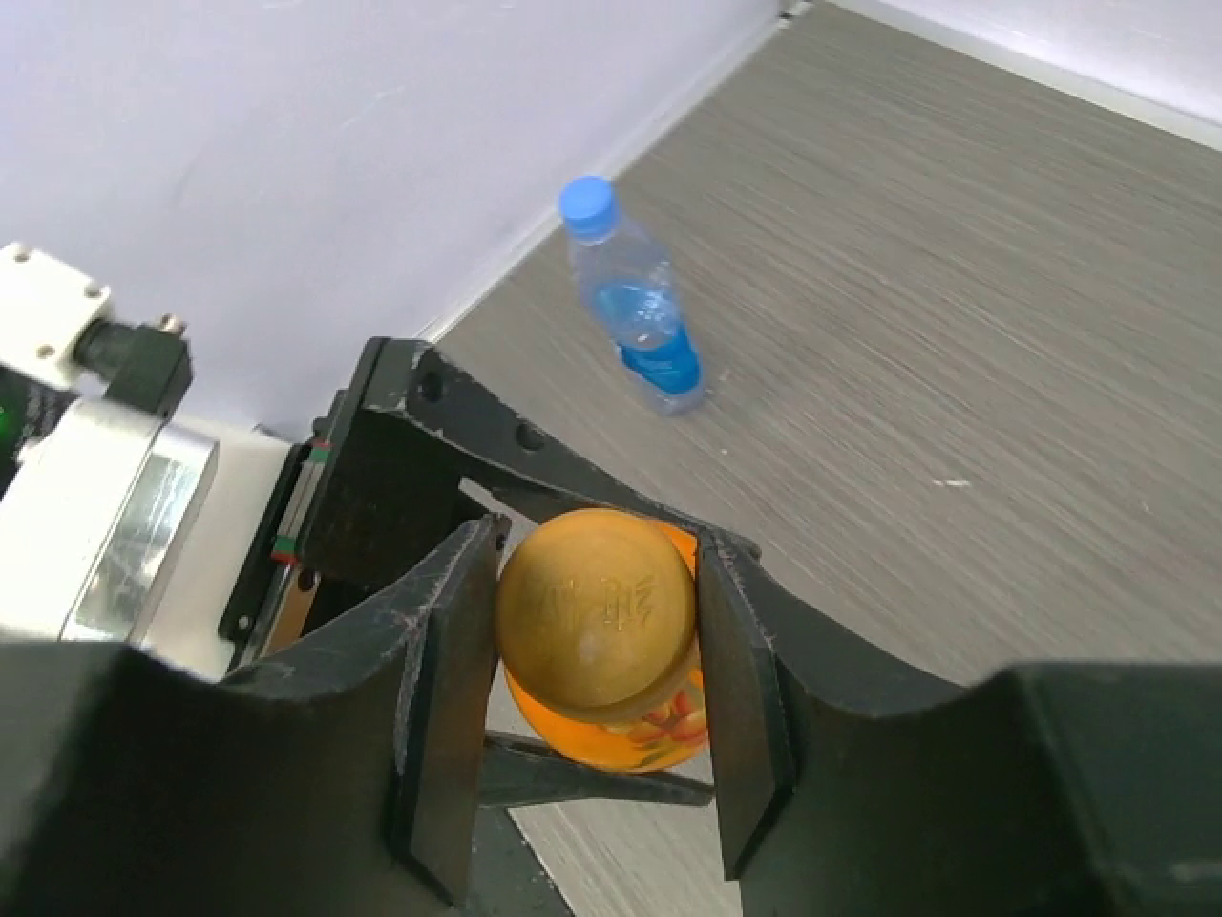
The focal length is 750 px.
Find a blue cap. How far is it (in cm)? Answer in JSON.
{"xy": [587, 199], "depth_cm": 41.6}
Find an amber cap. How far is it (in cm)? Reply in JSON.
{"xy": [596, 597], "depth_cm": 13.5}
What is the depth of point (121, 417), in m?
0.123
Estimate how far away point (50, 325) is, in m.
0.131
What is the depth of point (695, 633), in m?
0.139
